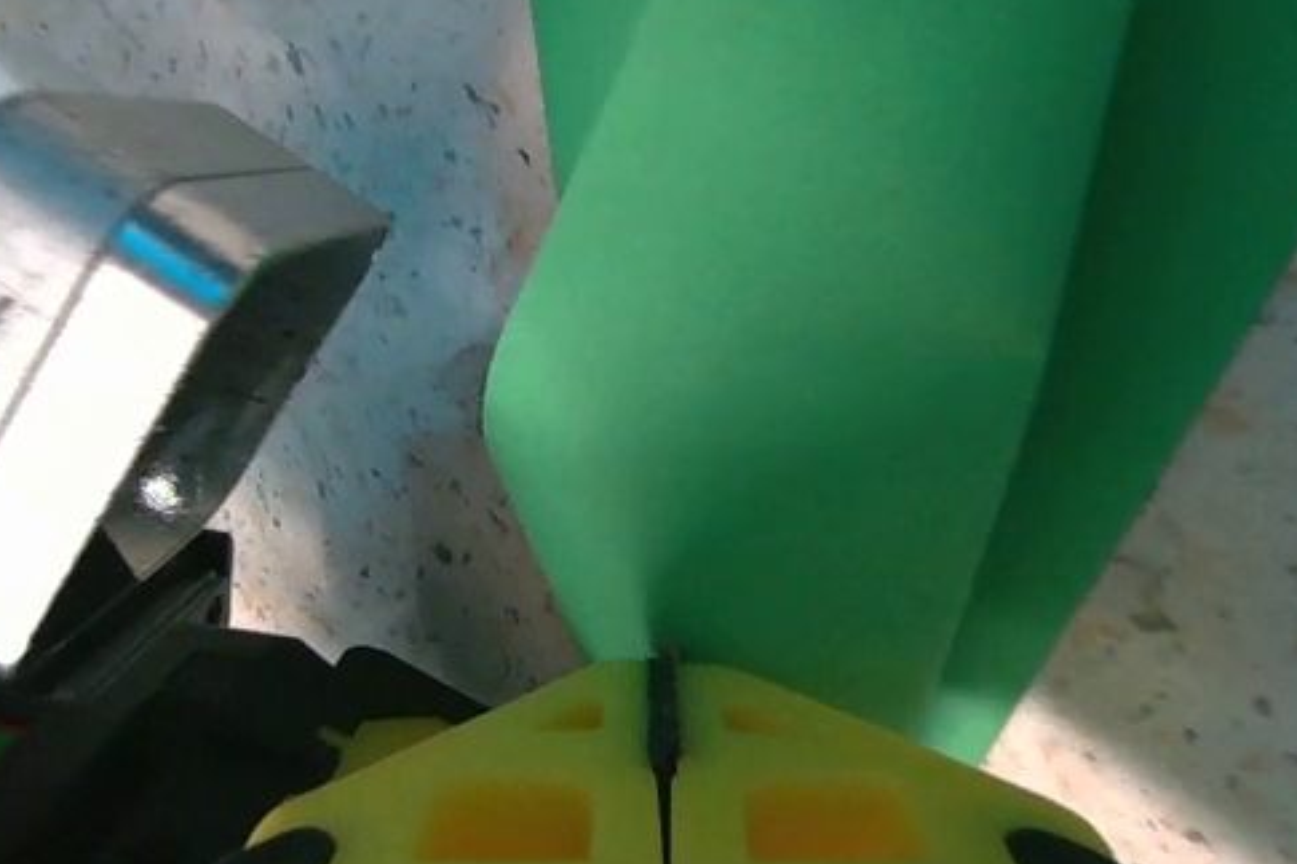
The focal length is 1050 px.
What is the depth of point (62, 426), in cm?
7.9
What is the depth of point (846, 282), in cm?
7.7
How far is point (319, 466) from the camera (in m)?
0.17
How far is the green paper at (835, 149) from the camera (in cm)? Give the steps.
Real size ≈ 3.5 cm
Edge pixels: (612, 87), (1075, 216)
Apparent size = √((1075 - 612)² + (216 - 87)²) = 481 px
Distance from the camera = focal length · real size / apparent size = 1050 · 3.5 / 481 = 7.6 cm
